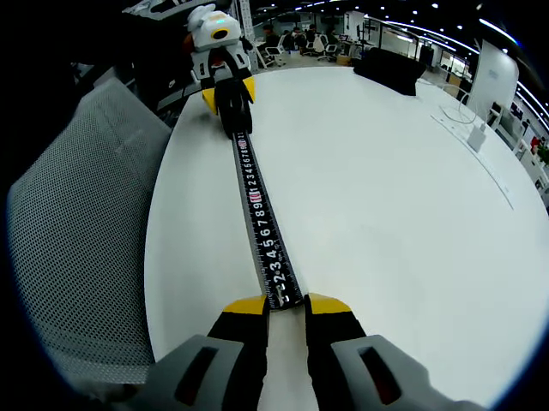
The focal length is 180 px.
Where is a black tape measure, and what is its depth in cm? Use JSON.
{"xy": [283, 291], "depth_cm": 12.1}
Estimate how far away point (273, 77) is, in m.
0.445
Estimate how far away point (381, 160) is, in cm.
19.8
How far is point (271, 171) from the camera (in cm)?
20.1
